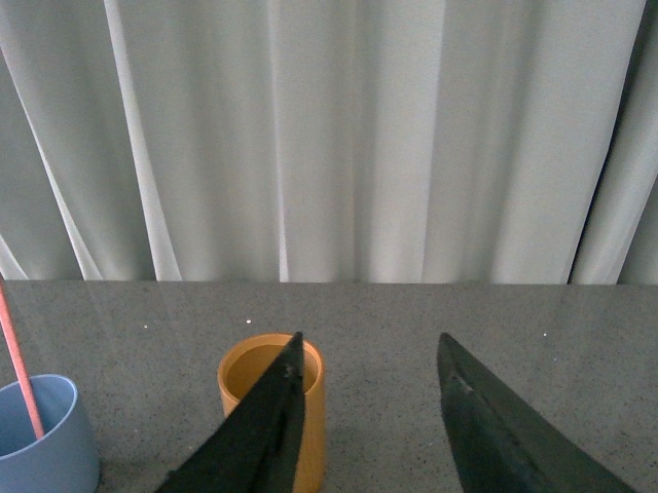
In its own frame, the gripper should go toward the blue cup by 21 cm to the left and 22 cm down.
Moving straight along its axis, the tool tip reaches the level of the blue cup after 11 cm.
